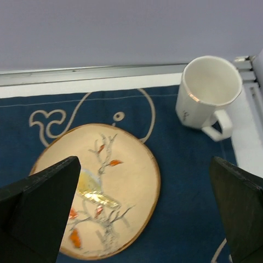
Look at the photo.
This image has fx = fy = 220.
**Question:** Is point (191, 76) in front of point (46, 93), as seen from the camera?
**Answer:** yes

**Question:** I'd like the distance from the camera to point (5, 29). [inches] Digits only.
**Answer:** 14.2

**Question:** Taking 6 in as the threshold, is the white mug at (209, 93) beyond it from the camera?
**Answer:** yes

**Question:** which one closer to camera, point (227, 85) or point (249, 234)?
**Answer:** point (249, 234)

